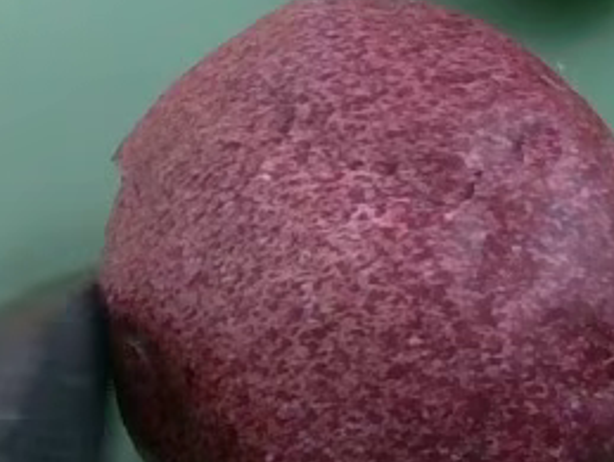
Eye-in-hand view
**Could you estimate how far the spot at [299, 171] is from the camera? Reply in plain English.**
Seen from the camera, the spot at [299, 171] lies at a depth of 3.3 in.

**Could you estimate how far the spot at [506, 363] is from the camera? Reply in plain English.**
Seen from the camera, the spot at [506, 363] lies at a depth of 3.1 in.

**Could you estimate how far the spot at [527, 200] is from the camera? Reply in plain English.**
Seen from the camera, the spot at [527, 200] lies at a depth of 3.3 in.

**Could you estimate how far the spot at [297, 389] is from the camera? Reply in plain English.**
Seen from the camera, the spot at [297, 389] lies at a depth of 3.1 in.

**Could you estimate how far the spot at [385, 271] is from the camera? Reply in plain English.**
Seen from the camera, the spot at [385, 271] lies at a depth of 3.1 in.

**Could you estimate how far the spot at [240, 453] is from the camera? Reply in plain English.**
Seen from the camera, the spot at [240, 453] lies at a depth of 3.2 in.

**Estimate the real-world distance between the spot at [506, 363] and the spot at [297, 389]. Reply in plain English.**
distance from the spot at [506, 363] to the spot at [297, 389] is roughly 0.7 in

